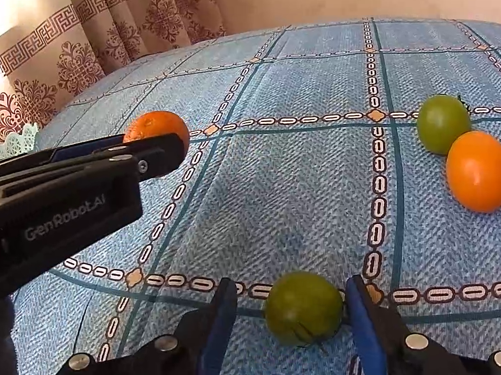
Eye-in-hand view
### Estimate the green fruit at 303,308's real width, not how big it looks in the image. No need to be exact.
About 3 cm

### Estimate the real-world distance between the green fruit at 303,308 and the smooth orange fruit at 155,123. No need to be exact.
About 12 cm

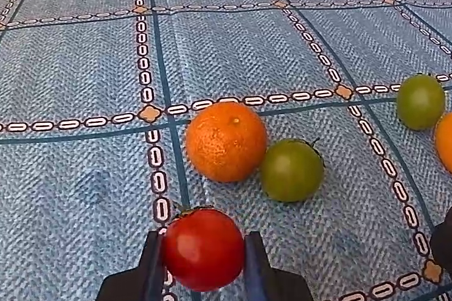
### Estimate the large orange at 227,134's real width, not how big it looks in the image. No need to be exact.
About 4 cm

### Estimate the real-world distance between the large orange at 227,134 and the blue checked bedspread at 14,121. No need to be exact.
About 13 cm

